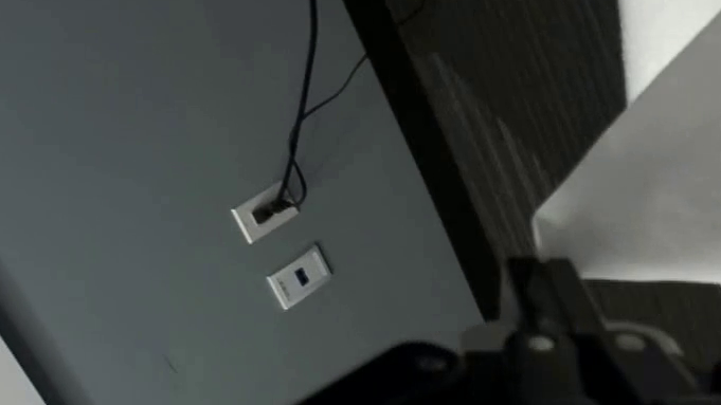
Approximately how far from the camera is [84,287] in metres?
1.217

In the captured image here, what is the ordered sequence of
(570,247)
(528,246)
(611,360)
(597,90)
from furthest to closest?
1. (528,246)
2. (597,90)
3. (570,247)
4. (611,360)

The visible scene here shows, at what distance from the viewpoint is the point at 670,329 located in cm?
139.2

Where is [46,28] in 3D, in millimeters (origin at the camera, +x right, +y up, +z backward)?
(-475, 264, -1210)

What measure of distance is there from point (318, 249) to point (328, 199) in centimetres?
9.8

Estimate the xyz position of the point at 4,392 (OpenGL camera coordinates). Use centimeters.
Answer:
(-50.7, -27.3, -112.8)

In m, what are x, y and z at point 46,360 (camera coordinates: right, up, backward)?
(-0.468, -0.237, -1.178)

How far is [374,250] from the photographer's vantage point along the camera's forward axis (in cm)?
153.7

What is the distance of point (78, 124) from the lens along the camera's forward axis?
4.024 ft

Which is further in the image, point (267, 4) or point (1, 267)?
point (267, 4)

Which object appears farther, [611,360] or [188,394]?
[188,394]

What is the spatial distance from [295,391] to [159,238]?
0.377m

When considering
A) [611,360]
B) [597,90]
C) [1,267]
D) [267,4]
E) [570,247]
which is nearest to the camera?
[611,360]

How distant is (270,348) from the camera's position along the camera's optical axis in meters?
1.388

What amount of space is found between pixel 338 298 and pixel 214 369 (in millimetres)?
276

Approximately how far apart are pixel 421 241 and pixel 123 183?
0.623 metres

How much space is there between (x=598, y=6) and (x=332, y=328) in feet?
2.421

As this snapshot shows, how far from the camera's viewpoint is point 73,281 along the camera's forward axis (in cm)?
120.7

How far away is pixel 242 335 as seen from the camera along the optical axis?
4.464 ft

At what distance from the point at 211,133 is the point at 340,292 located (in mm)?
385

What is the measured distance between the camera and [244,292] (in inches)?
53.82

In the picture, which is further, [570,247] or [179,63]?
[179,63]

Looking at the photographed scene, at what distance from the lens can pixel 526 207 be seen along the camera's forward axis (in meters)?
1.568
